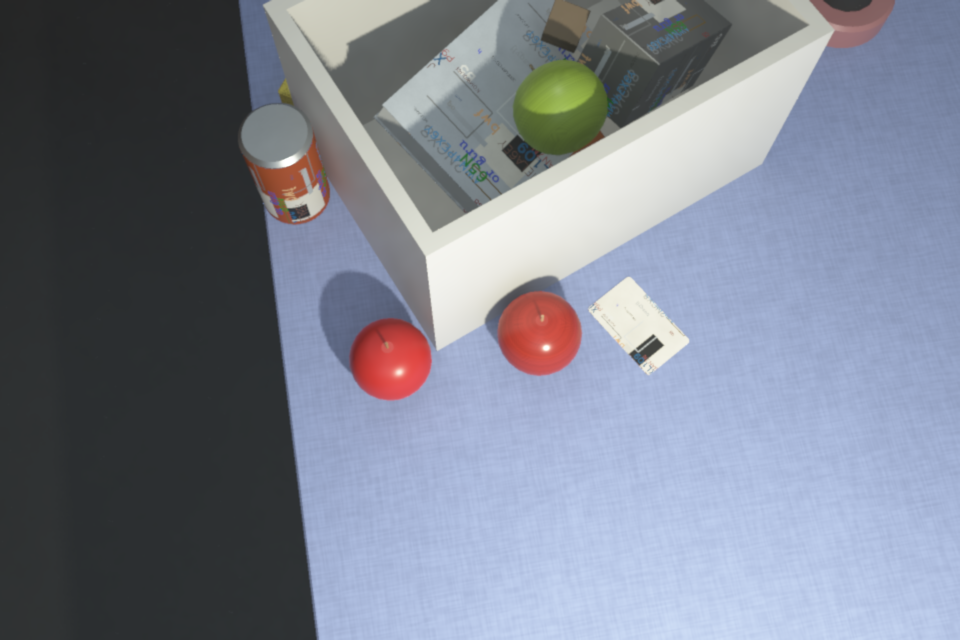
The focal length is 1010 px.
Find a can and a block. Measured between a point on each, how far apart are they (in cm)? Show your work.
Can: at (285, 162), depth ~ 88.2 cm
Block: at (565, 25), depth ~ 86.6 cm
Gap in the image plane ~ 26.8 cm
Depth gap = 88.2 - 86.6 = 1.6 cm
Total distance = sqrt(gap in the image plane**2 + depth gap**2) = sqrt(26.8**2 + 1.6**2) = 26.8 cm
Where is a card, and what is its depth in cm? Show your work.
Pixel: (638, 325)
Edge pixels: (608, 292), (669, 358)
Size in the image = sqrt((669 - 608)**2 + (358 - 292)**2) = 90 px
True size ~ 8.5 cm
Distance from the camera = focal length * true size / size in the image = 1010 * 8.5 / 90 = 95.4 cm
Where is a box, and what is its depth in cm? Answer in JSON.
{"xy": [651, 52], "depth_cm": 83.0}
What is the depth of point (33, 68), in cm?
200.4
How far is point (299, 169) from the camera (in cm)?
89.9
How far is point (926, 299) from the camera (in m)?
0.97
